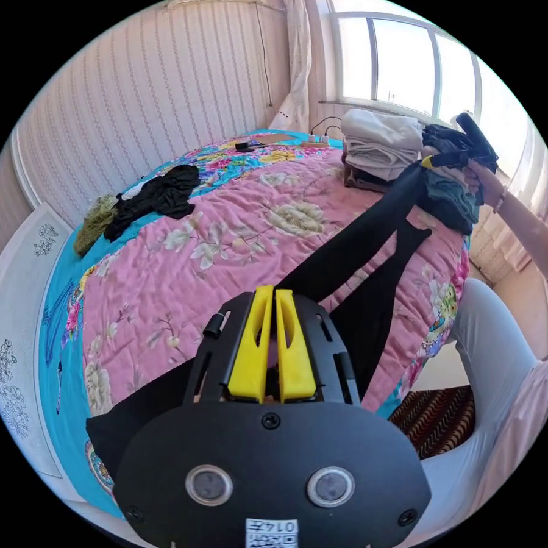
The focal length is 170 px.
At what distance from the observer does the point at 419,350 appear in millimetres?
247

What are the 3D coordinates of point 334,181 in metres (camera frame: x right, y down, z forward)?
(0.239, -0.372, 0.608)

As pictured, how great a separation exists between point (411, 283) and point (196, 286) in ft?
1.626

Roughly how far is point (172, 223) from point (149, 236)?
96mm

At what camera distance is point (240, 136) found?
1.410 m

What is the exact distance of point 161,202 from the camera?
0.644 meters

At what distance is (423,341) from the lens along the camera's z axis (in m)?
0.255

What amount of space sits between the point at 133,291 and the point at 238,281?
31.4 cm

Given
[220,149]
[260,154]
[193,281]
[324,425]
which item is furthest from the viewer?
[220,149]

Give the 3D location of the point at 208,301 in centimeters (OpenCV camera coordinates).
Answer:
(-14.1, 5.7, 34.8)

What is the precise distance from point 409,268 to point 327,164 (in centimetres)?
64.7

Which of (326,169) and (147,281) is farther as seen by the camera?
(326,169)

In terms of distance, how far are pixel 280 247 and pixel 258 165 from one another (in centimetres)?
62.5

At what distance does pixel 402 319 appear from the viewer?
0.278m

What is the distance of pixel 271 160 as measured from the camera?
0.833m

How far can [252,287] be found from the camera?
0.359m

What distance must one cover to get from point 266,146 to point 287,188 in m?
0.728

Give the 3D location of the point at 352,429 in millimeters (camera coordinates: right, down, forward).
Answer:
(25, 50, 38)

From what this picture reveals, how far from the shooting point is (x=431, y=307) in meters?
0.285

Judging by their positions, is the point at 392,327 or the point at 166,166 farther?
the point at 166,166

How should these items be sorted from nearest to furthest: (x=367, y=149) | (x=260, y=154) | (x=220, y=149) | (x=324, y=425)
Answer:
(x=324, y=425)
(x=367, y=149)
(x=260, y=154)
(x=220, y=149)

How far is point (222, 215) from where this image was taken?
0.521m

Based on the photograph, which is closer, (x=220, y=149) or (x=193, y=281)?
(x=193, y=281)
